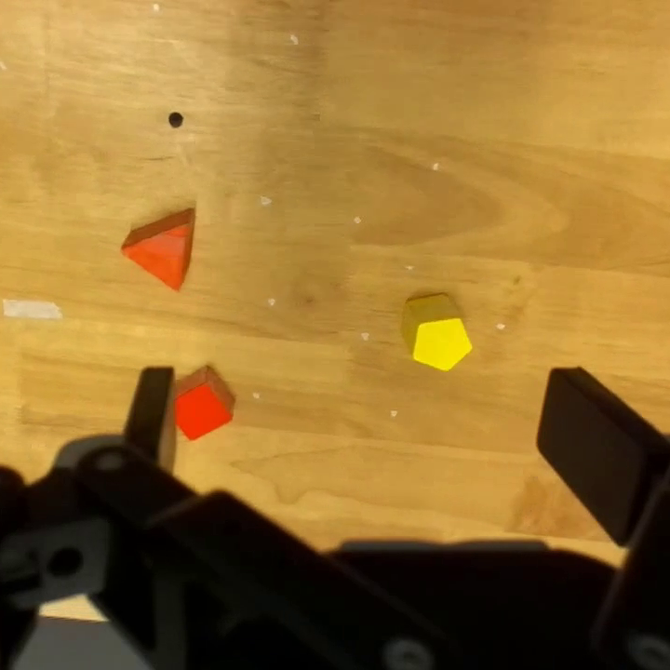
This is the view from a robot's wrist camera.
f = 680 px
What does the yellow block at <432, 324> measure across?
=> 4.0 cm
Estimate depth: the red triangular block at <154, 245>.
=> 45.0 cm
